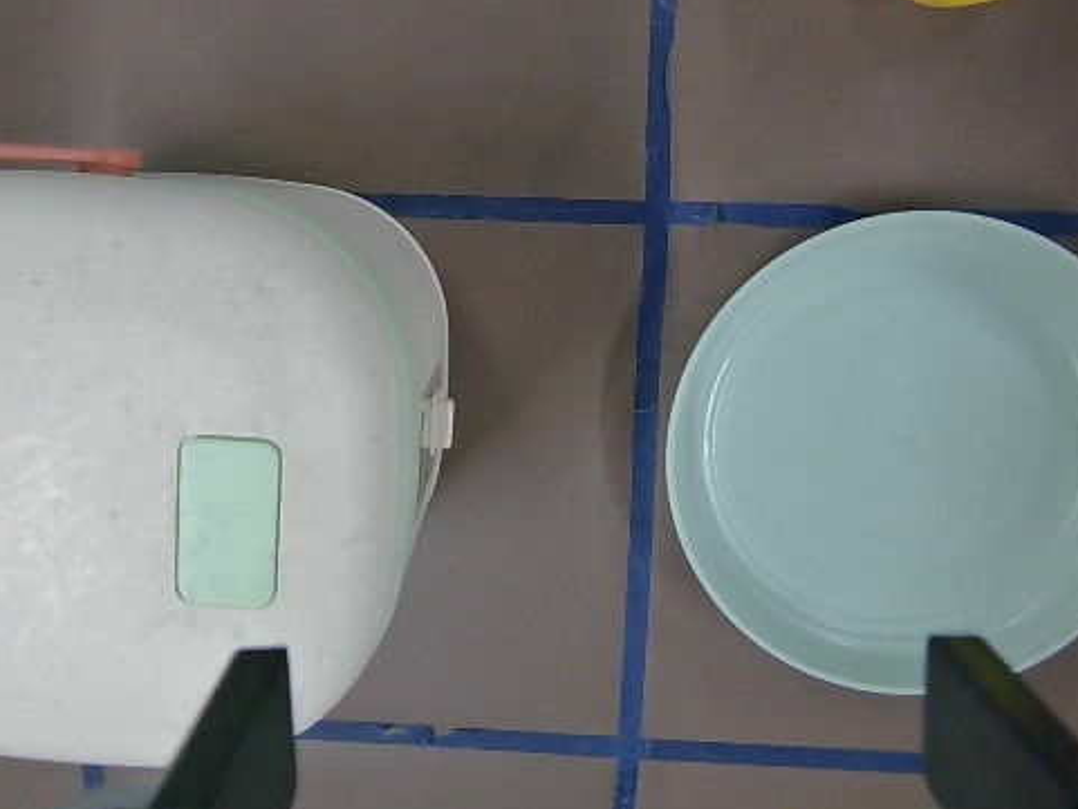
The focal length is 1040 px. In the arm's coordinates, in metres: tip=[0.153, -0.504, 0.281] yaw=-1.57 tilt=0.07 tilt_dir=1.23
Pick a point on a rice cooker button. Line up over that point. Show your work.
Rice cooker button: at (229, 523)
Where the gripper would land: (597, 374)
Error right in the picture: about -0.095 m
Error up in the picture: about -0.009 m
Picture right, in the arm's axes = (cos(yaw), sin(yaw)) = (cos(-1.57), sin(-1.57)) = (0.001, -1.000)
Picture up, in the arm's axes = (-sin(yaw), cos(yaw)) = (1.000, 0.001)
Move = error right * picture right + error up * picture up = -0.095 * (0.001, -1.000) + (-0.009) * (1.000, 0.001) = (-0.009, 0.095) m
Target = tip + move = (0.153, -0.504) + (-0.009, 0.095) = (0.144, -0.409) m
Length of the move = sqrt((-0.009)^2 + 0.095^2) = 0.095 m
Lined up before the move (within 0.02 m)? 0.095 >= 0.02, so no
